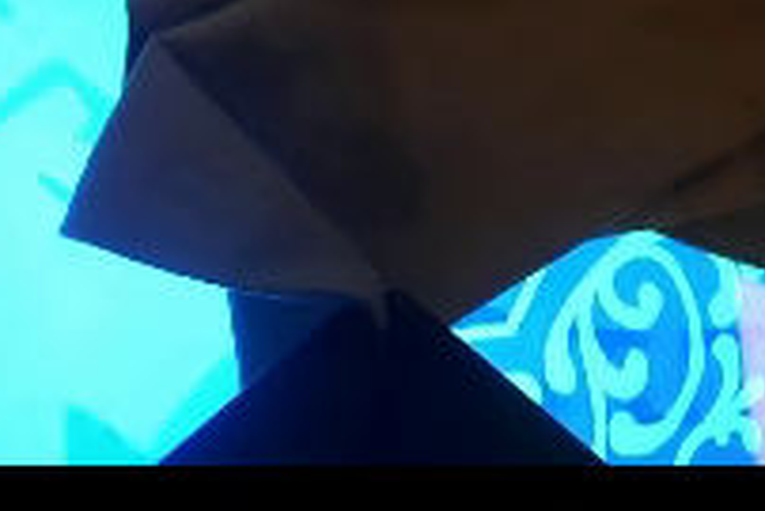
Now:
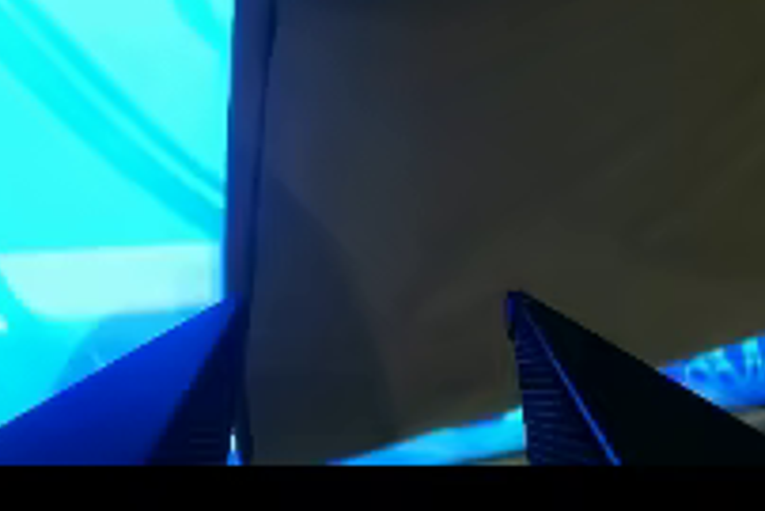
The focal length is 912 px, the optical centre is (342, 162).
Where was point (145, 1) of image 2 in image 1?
out of view
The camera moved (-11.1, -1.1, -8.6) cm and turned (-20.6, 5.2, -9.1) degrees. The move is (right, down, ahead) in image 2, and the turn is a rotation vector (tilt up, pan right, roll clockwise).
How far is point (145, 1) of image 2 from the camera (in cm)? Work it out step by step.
In image 1: out of view, so can't triangulate
Depth ≈ 27.3 cm
